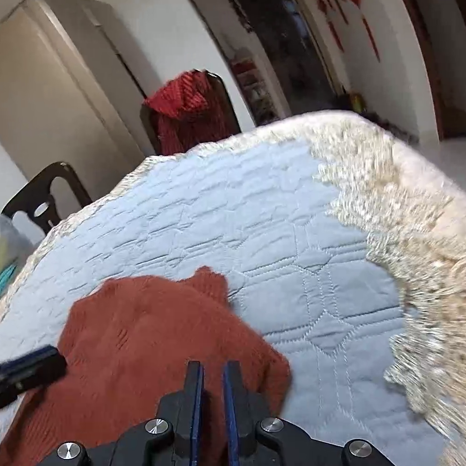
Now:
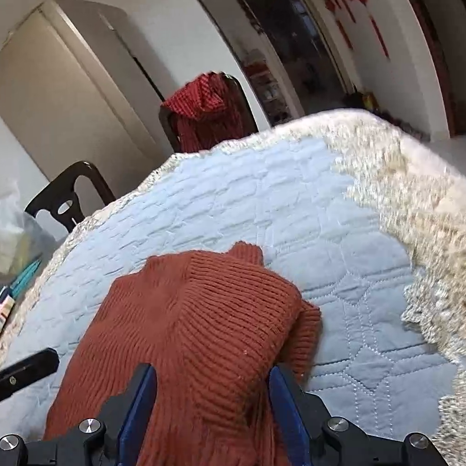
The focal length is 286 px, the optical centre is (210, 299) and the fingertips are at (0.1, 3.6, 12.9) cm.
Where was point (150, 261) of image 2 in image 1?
[106, 285]
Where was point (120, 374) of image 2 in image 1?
[70, 420]
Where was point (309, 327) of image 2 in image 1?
[277, 382]
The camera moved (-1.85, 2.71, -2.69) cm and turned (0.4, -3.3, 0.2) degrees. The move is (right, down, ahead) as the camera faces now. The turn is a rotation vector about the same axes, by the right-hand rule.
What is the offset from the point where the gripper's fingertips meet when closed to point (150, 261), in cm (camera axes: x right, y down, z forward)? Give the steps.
Match in image 1: (106, 285)
Lens distortion: small
Corrected for the turn = (106, 285) rotated by (-0.4, 3.3, -0.2) degrees = (124, 288)
Parallax in y = 288 − 261 = 27 px
Pixels from centre = 288 − 299 = -11 px
Depth = (focal length × move down − pixels from centre × move ahead) / parallax = (286 × 2.71 − (-11) × (-2.69)) / 27 = (775.06 − 29.59) / 27 = 745.47 / 27 = 27.6 cm
Right of the camera ≈ -6.0 cm
Down from the camera ≈ -3.8 cm
Offset = (right, down, depth) − fingertips = (-6.0, -3.8, 27.6) − (0.1, 3.6, 12.9) = (-6.1, -7.4, 14.7) cm
Between the fingers? no
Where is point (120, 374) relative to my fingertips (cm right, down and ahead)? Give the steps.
Match in image 1: (70, 420)
Lens distortion: too large to triangulate
Depth by eye ≈ 17.0 cm
Right of the camera ≈ -5.7 cm
Down from the camera ≈ 4.7 cm
Offset = (right, down, depth) − fingertips = (-5.7, 4.7, 17.0) − (0.1, 3.6, 12.9) = (-5.8, 1.1, 4.1) cm
Between the fingers? no
